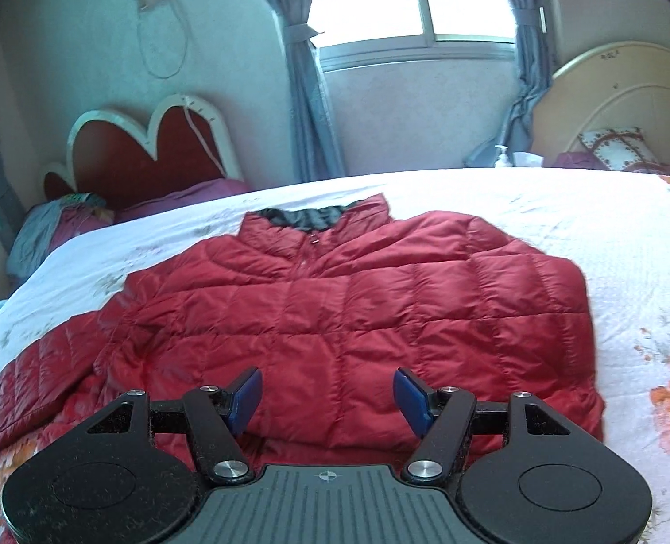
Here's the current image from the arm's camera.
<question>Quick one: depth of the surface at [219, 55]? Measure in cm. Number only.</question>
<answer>102.3</answer>
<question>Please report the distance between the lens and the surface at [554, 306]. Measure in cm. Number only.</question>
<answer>18.5</answer>
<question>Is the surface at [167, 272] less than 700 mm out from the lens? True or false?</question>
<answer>true</answer>
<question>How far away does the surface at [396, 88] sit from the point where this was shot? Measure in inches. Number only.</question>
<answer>42.5</answer>
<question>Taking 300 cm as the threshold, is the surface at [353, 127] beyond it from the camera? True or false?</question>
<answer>false</answer>
